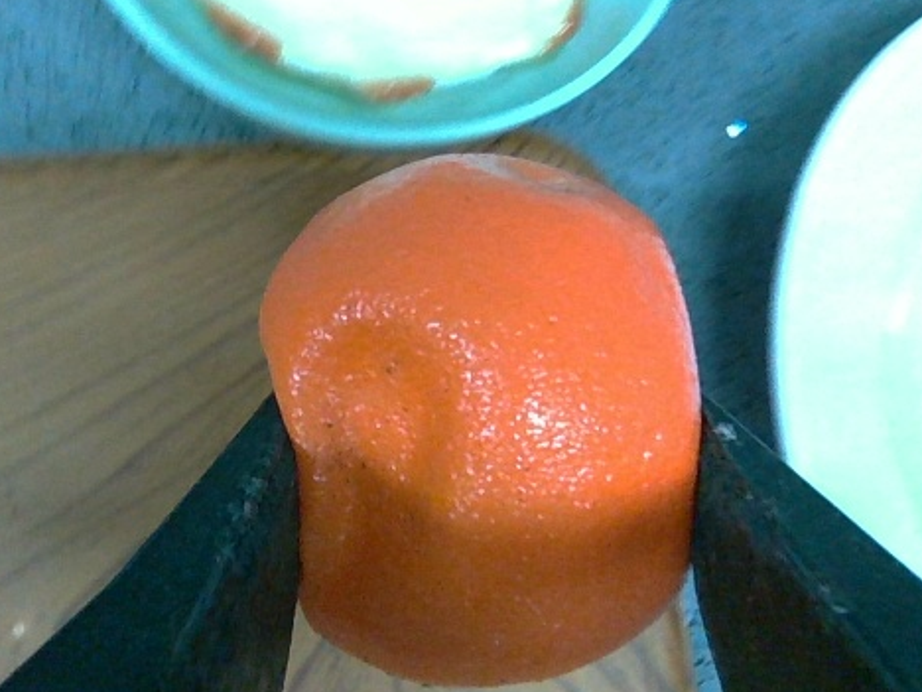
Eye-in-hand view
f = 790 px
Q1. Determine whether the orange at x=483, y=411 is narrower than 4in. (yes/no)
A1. Yes.

